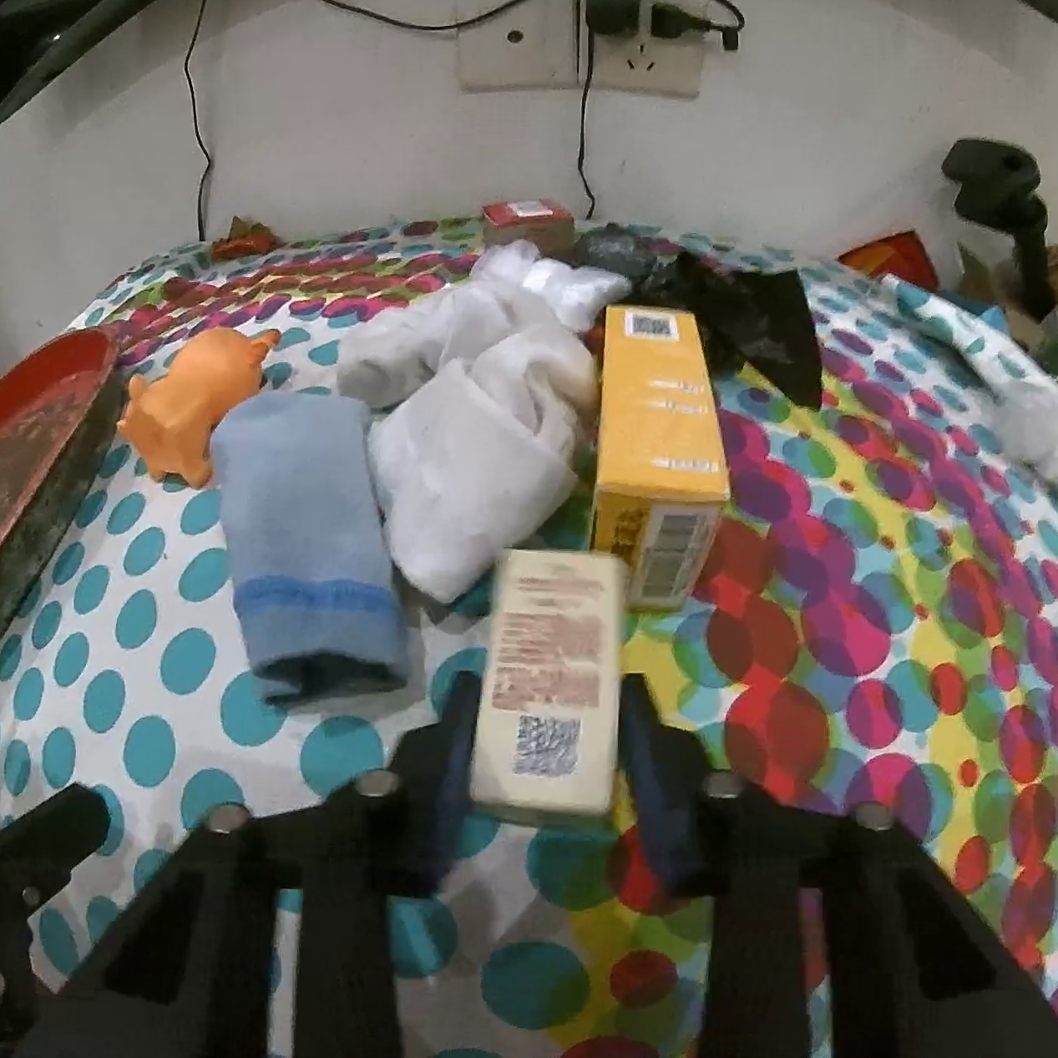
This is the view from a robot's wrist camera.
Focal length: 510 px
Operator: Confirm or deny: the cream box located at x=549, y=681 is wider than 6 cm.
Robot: No
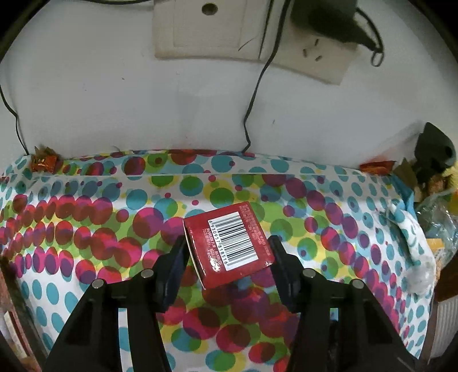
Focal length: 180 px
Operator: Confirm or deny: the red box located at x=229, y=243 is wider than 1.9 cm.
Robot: Yes
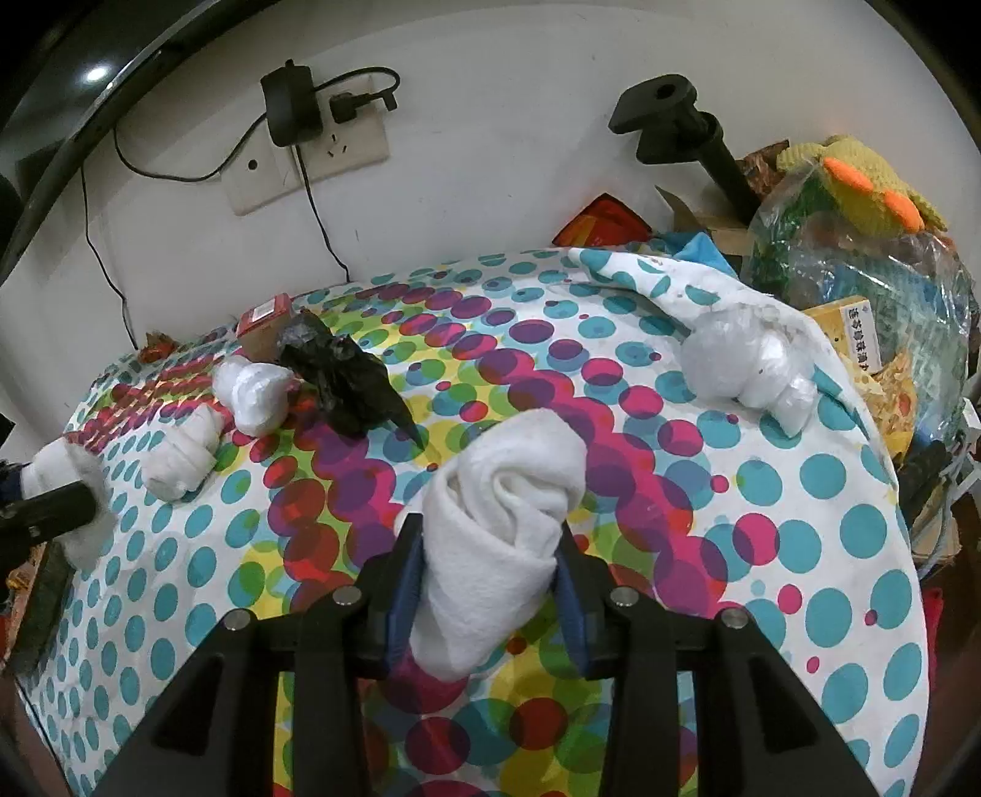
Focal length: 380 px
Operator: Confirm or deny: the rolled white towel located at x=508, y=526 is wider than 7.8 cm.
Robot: No
